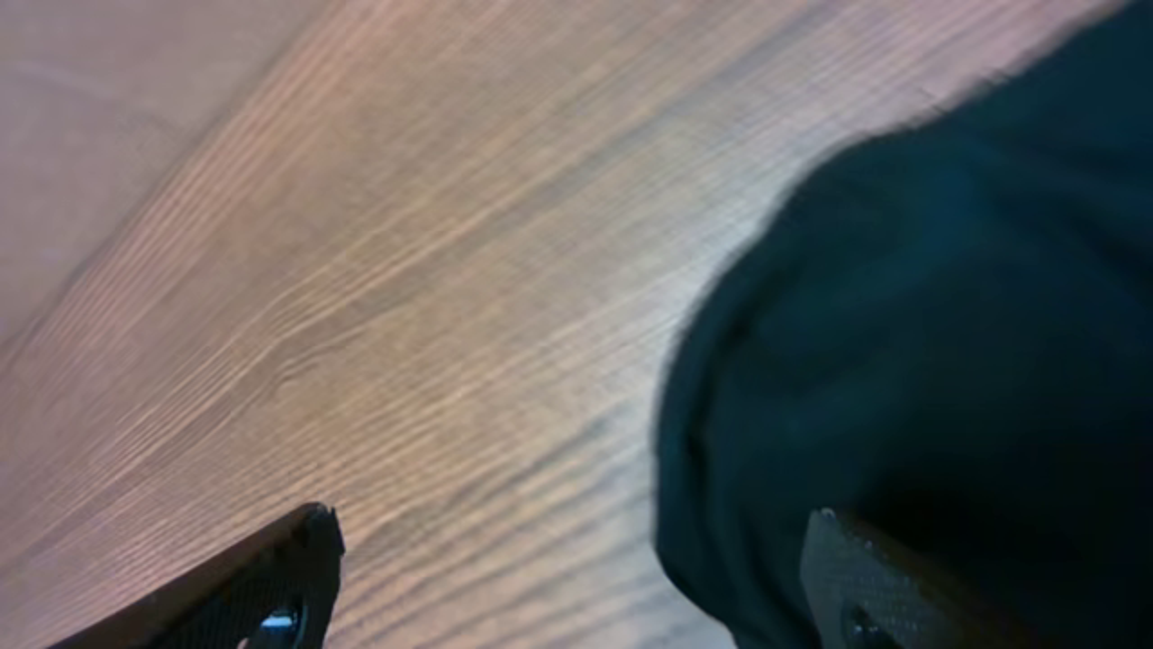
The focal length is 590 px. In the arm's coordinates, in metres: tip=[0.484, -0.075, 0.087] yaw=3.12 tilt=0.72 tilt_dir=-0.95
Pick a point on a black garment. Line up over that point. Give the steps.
Black garment: pixel (910, 379)
Where the gripper would land: (717, 472)
Offset right in the image ≈ 0.053 m
Offset up in the image ≈ 0.028 m
Image right, in the arm's axes = (cos(yaw), sin(yaw)) = (cos(3.12), sin(3.12)) = (-1.000, 0.022)
Image up, in the arm's axes = (-sin(yaw), cos(yaw)) = (-0.022, -1.000)
Move = offset right × image right + offset up × image up = 0.053 × (-1.000, 0.022) + 0.028 × (-0.022, -1.000) = (-0.054, -0.027) m
New position = tip + move = (0.484, -0.075) + (-0.054, -0.027) = (0.430, -0.102) m
Length of the move = √((-0.054)² + (-0.027)²) = 0.060 m
Lined up before the move (within 0.02 m)? 0.060 ≥ 0.02, so no
